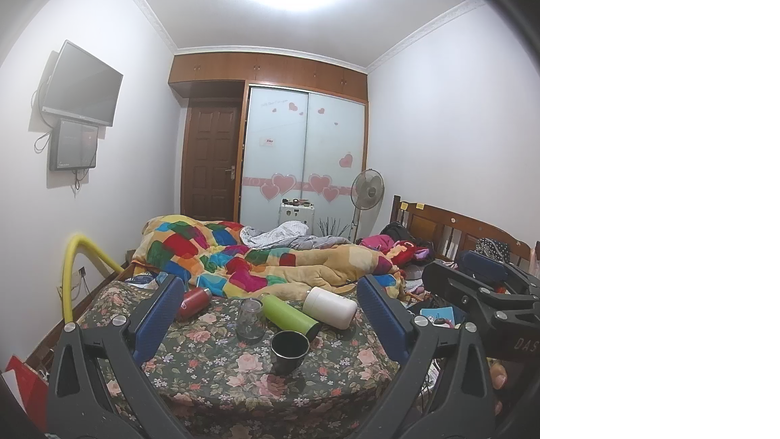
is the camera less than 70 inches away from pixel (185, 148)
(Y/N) N.
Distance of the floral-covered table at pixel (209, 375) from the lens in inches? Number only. 12.2
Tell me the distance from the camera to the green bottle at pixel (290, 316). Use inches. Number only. 17.4
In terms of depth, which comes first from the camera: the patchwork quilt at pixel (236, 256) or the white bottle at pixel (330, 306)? white bottle
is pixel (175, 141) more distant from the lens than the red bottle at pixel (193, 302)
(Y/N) Y.
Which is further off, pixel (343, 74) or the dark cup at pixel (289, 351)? pixel (343, 74)
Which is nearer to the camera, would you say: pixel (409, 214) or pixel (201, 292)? pixel (201, 292)
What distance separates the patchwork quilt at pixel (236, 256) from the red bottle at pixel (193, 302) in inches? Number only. 20.8
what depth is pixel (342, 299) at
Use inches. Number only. 18.5
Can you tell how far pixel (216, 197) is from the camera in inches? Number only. 114.1
